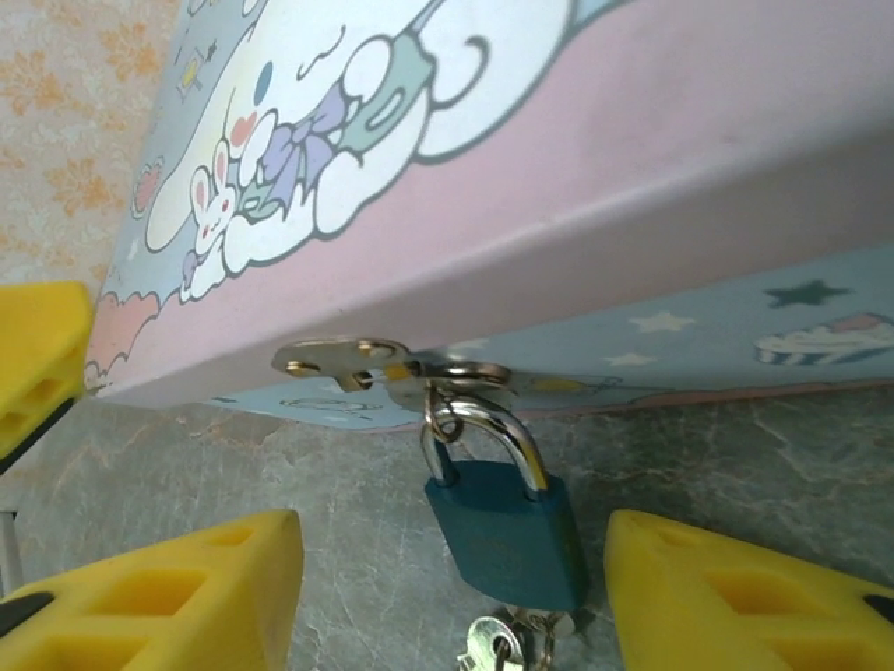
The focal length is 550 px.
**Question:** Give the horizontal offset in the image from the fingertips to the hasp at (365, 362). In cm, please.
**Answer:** 1.1 cm to the left

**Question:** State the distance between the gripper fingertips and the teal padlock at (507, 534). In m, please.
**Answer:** 0.011 m

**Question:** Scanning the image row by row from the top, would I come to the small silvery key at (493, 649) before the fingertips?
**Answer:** No

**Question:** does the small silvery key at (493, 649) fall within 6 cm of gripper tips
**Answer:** Yes

